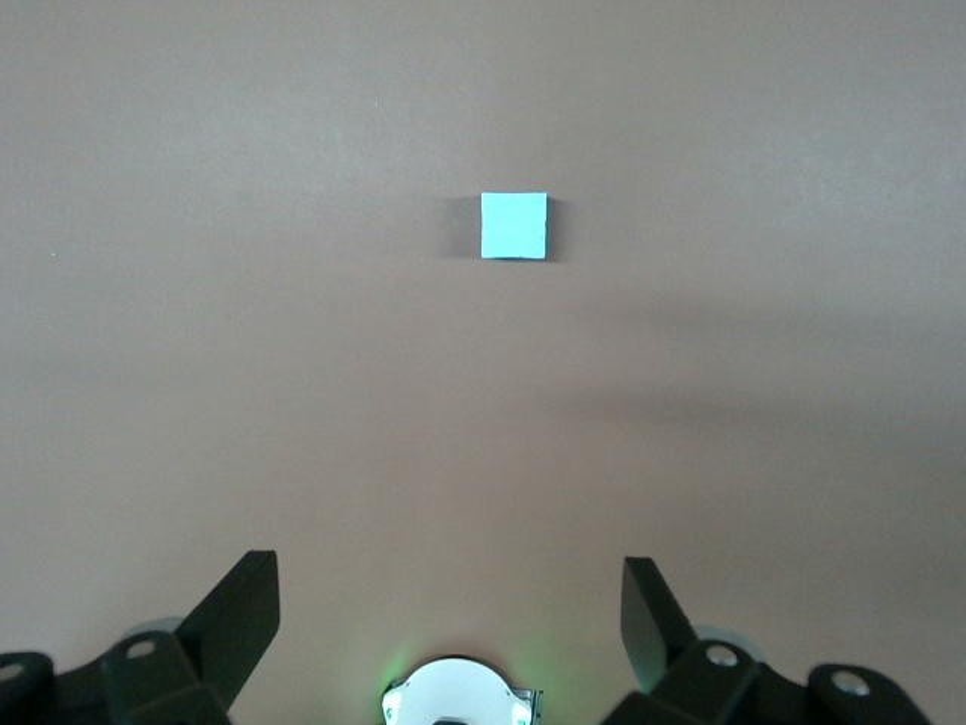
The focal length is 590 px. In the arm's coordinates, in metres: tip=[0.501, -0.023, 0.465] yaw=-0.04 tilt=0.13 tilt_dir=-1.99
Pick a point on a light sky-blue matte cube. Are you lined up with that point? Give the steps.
Light sky-blue matte cube: at (515, 215)
Spot straight below the gripper: (498, 337)
Error right in the image ~ 0.018 m
Error up in the image ~ 0.120 m
Image right, in the arm's axes = (cos(yaw), sin(yaw)) = (cos(-0.04), sin(-0.04)) = (0.999, -0.040)
Image up, in the arm's axes = (-sin(yaw), cos(yaw)) = (0.040, 0.999)
Move = error right * image right + error up * image up = 0.018 * (0.999, -0.040) + 0.120 * (0.040, 0.999) = (0.023, 0.119) m
Target = tip + move = (0.501, -0.023) + (0.023, 0.119) = (0.524, 0.096) m
Distance to move = sqrt(0.023**2 + 0.119**2) = 0.121 m
Lined up (within 0.02 m)? 0.121 >= 0.02, so no
